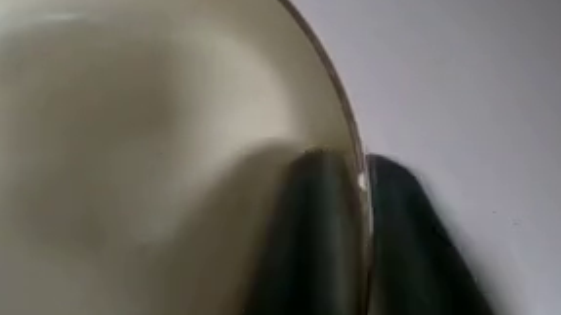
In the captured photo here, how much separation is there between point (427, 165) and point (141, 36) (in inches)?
2.91

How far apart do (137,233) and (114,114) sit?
0.096 ft

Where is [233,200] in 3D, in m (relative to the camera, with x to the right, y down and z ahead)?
(-0.010, 0.010, 0.143)

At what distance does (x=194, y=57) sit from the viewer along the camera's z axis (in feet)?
0.49

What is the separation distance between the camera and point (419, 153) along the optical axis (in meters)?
0.15

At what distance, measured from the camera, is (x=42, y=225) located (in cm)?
15.3

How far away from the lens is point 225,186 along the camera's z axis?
5.68 inches

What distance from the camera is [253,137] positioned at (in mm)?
143

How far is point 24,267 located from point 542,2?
14.2 cm

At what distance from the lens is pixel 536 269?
13.7 cm

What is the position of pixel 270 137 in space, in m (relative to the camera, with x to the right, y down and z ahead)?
(-0.002, -0.004, 0.141)

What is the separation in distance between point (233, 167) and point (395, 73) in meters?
0.05

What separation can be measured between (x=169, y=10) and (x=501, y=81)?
8.1 cm

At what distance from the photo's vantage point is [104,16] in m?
0.15

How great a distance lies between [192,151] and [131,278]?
1.27 inches

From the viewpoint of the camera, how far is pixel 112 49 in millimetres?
155

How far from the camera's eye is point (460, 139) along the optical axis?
15.0 centimetres

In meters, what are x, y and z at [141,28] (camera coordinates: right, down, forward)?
(-0.032, -0.030, 0.153)
